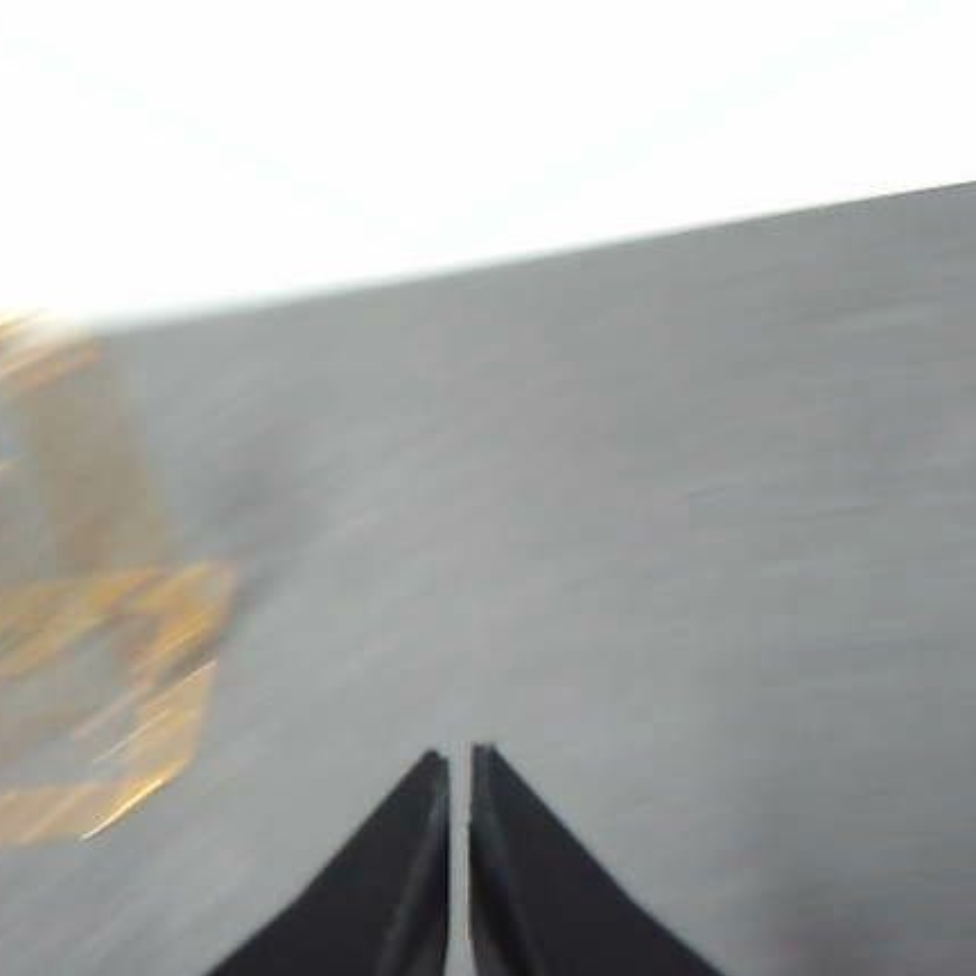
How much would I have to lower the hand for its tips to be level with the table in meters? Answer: 0.218 meters
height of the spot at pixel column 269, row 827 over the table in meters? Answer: 0.000 meters
